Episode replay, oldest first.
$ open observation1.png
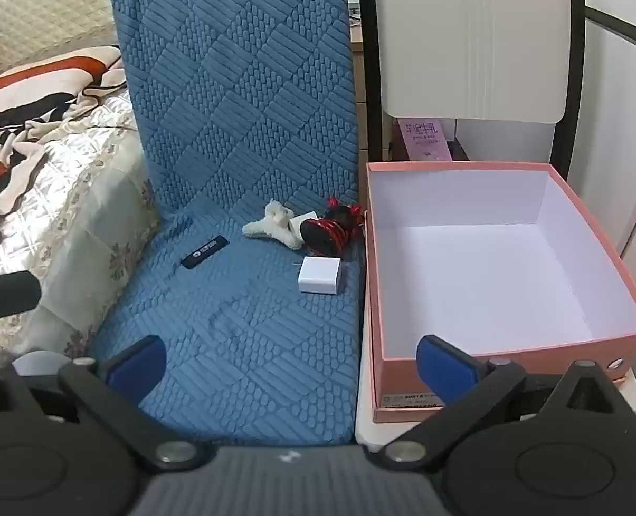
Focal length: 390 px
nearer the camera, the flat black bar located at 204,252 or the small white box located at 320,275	small white box
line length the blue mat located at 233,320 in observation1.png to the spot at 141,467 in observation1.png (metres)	0.459
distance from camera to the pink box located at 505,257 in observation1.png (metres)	0.543
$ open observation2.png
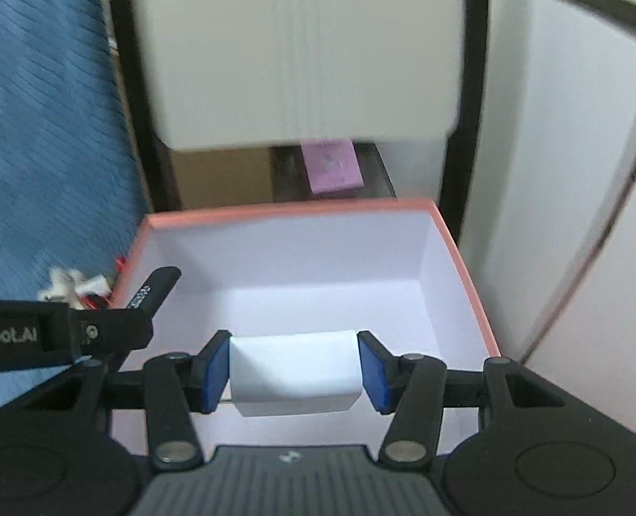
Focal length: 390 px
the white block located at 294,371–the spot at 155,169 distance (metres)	0.320
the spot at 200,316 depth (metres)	0.383
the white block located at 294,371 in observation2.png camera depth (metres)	0.122
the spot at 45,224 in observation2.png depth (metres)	0.420
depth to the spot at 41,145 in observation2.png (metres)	0.338
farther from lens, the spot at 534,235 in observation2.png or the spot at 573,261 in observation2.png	spot at 534,235 in observation2.png
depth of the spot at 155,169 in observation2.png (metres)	0.363
